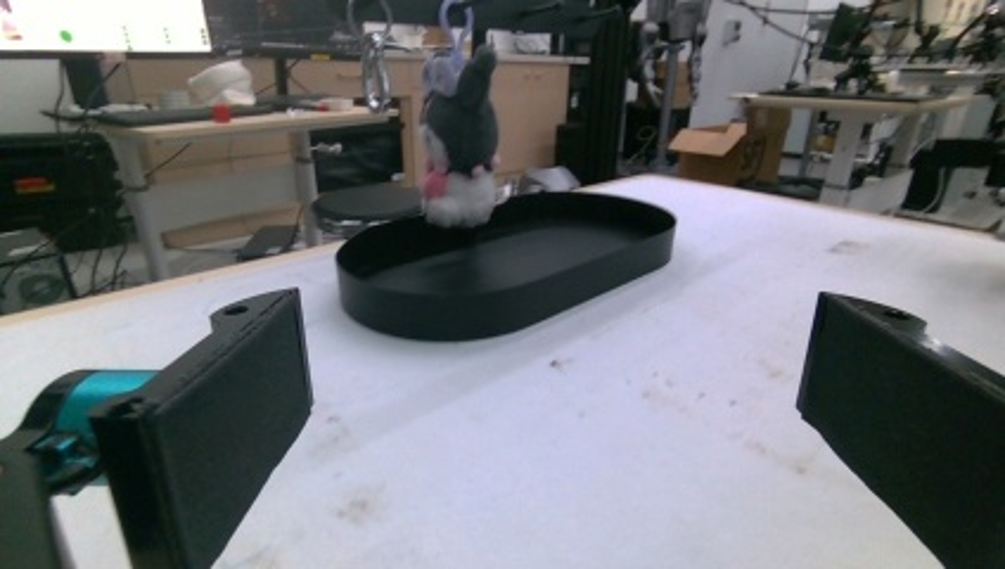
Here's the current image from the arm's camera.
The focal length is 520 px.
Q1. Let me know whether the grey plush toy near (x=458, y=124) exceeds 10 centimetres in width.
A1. no

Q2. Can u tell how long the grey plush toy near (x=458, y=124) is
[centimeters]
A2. 10.6

